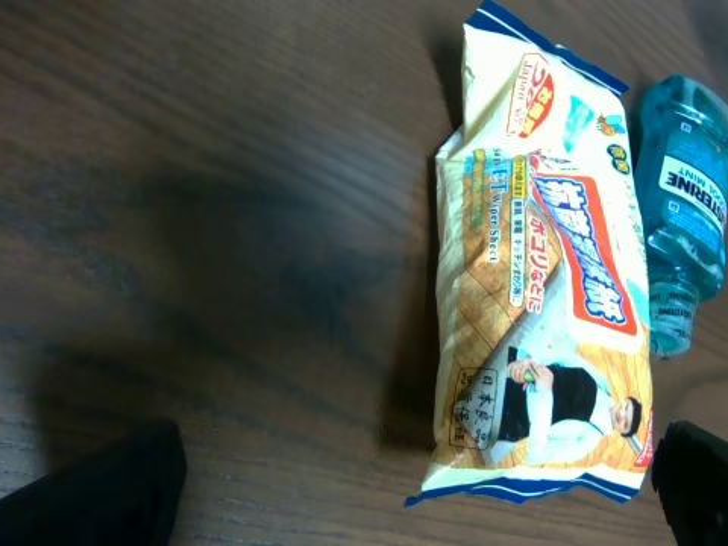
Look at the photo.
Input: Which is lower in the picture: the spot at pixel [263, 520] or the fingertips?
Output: the spot at pixel [263, 520]
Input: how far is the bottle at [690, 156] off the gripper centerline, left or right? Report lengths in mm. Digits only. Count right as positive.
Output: 158
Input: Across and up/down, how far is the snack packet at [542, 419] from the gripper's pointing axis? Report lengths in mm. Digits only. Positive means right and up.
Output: [45, -48]
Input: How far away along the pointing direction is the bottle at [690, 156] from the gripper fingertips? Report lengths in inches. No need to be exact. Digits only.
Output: 8
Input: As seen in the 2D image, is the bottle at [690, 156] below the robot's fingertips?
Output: no
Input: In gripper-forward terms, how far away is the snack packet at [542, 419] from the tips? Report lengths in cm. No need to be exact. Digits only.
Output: 6
